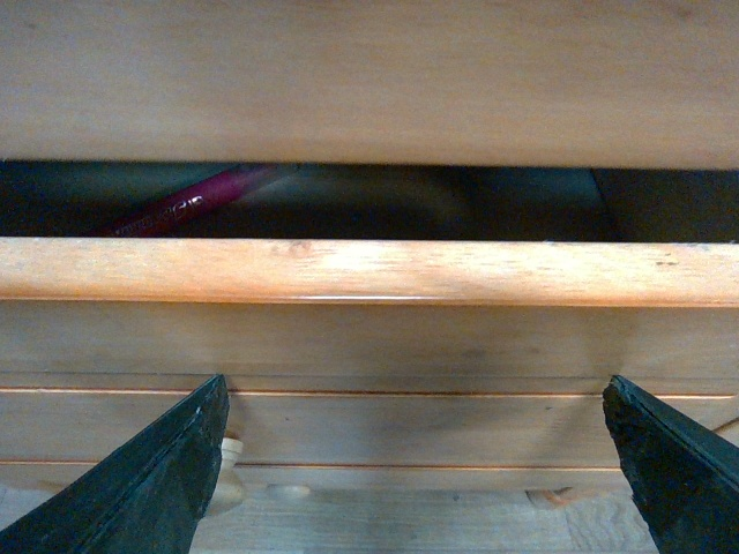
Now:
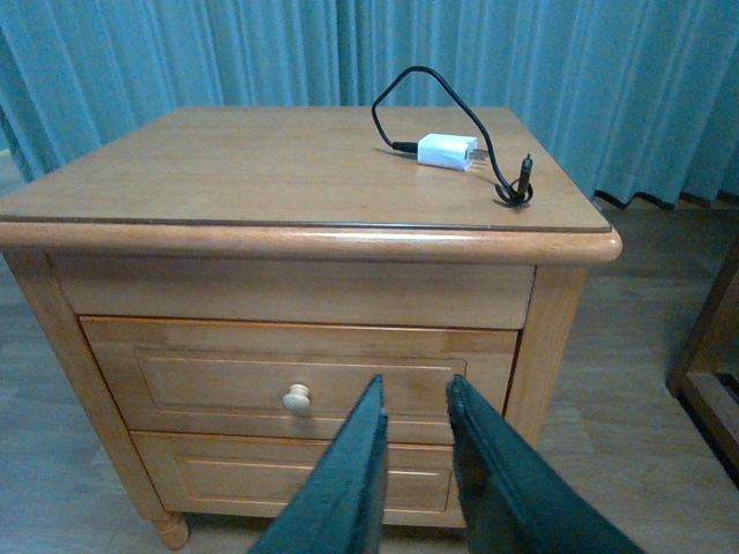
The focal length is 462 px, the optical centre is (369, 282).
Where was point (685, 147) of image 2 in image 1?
out of view
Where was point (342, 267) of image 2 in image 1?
out of view
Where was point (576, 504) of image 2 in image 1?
on the gripper
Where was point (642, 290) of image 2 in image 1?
out of view
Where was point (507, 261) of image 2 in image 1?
out of view
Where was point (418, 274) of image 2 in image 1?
out of view
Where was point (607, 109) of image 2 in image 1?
out of view
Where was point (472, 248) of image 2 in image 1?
out of view
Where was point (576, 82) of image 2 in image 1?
out of view
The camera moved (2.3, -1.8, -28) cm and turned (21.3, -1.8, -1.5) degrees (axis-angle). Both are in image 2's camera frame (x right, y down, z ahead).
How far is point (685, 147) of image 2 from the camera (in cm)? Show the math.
Match in image 1: out of view, so can't triangulate
Estimated depth ~ 140.6 cm
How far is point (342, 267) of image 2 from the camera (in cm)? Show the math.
Match in image 1: out of view, so can't triangulate
Estimated depth ~ 34.6 cm
